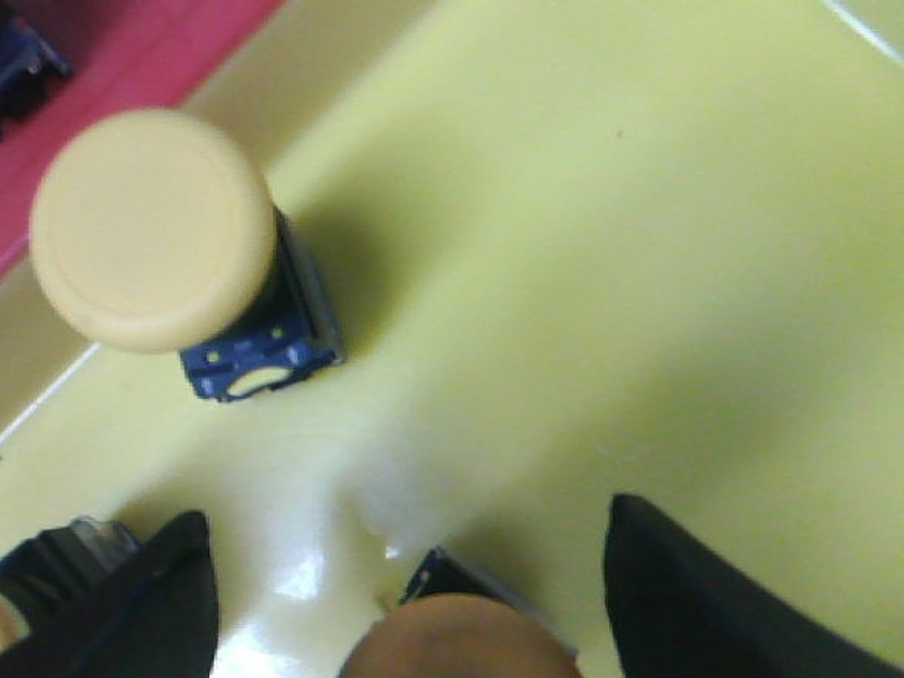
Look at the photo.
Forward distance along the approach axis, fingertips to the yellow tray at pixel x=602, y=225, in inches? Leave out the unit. 3.6
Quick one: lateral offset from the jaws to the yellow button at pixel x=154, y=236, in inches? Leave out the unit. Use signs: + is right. -1.7
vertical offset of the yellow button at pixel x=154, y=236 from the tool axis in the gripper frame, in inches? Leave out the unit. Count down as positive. -1.8
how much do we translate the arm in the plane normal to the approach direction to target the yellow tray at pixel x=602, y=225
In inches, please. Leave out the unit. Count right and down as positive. (+1.8, -1.3)
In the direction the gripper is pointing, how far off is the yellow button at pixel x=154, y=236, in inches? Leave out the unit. 0.8
